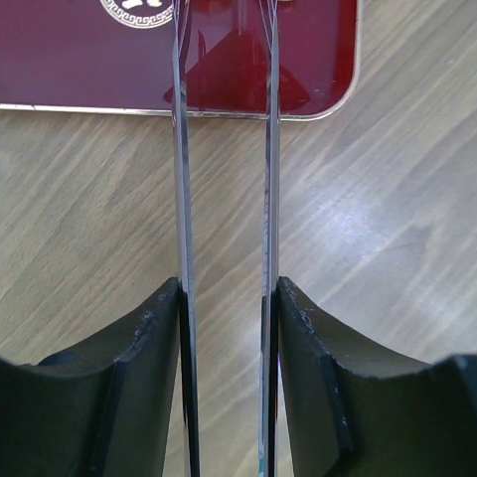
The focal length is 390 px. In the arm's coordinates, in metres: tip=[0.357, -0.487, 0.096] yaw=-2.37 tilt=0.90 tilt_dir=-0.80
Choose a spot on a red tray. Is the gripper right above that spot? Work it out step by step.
Red tray: at (58, 55)
Where the gripper would land: (230, 274)
Gap right in the image ~ -0.098 m
Gap up in the image ~ 0.127 m
Image right, in the arm's axes = (cos(yaw), sin(yaw)) = (cos(-2.37), sin(-2.37)) = (-0.717, -0.697)
Image up, in the arm's axes = (-sin(yaw), cos(yaw)) = (0.697, -0.717)
Move = gap right * image right + gap up * image up = -0.098 * (-0.717, -0.697) + 0.127 * (0.697, -0.717) = (0.159, -0.023) m
New position = tip + move = (0.357, -0.487) + (0.159, -0.023) = (0.516, -0.510) m
Length of the move = sqrt(0.159**2 + (-0.023)**2) = 0.161 m
Lined up (within 0.02 m)? 0.161 >= 0.02, so no
